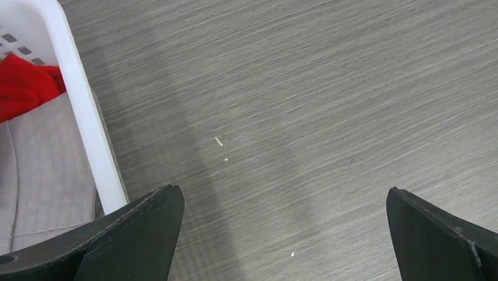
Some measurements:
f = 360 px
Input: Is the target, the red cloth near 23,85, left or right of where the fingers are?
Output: Left
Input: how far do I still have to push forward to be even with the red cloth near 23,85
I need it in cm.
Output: 13cm
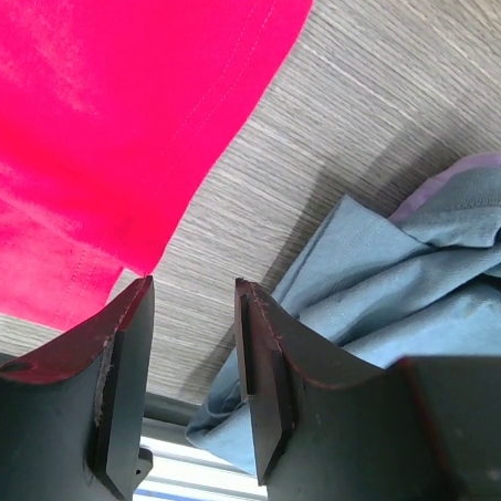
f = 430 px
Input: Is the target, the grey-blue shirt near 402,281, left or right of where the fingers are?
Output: Right
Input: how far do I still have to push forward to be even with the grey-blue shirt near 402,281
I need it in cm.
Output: 3cm
